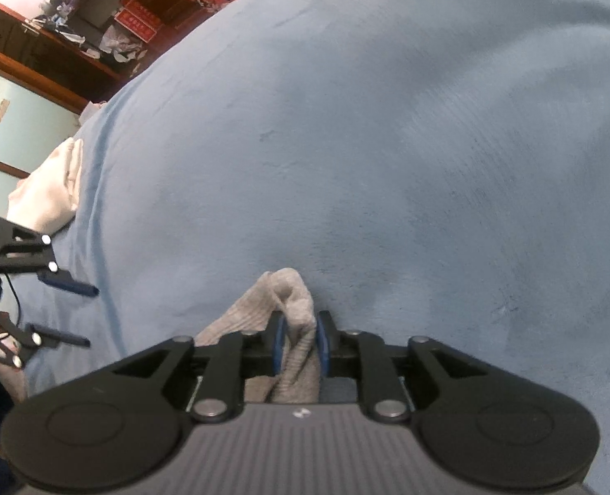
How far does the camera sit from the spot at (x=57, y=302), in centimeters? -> 31.0
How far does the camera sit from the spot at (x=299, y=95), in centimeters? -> 20.1
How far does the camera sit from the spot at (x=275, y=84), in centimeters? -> 21.3
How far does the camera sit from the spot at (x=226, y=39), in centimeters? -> 26.6
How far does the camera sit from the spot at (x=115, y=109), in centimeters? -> 36.3
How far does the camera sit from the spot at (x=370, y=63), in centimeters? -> 18.2
